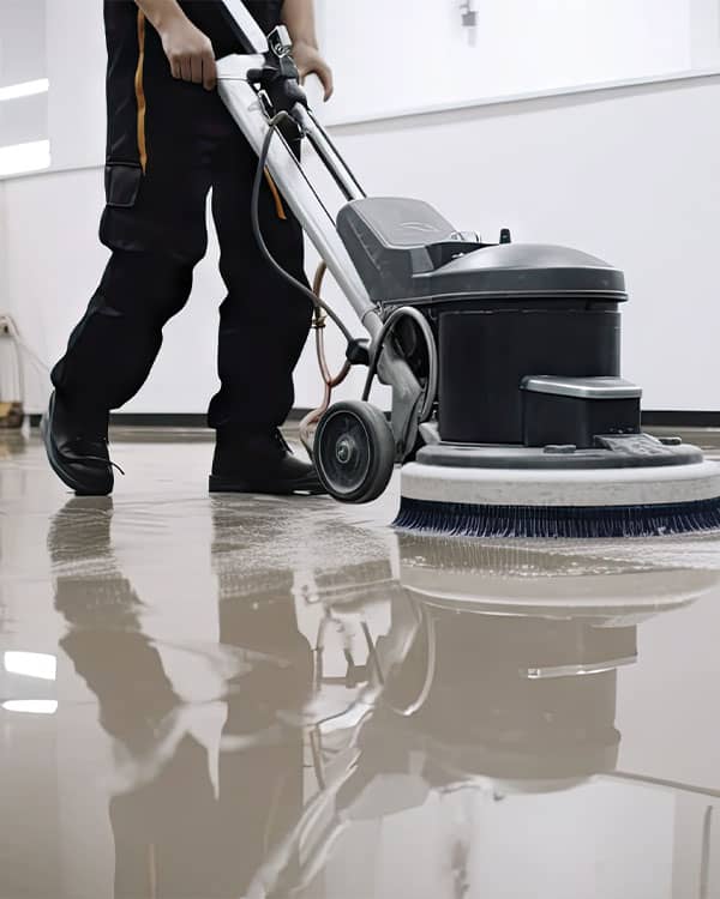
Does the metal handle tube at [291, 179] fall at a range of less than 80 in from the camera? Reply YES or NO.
NO
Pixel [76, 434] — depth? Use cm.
344.3 cm
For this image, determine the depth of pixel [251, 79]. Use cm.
320.8 cm
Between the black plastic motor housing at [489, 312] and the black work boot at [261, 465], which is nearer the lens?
The black plastic motor housing
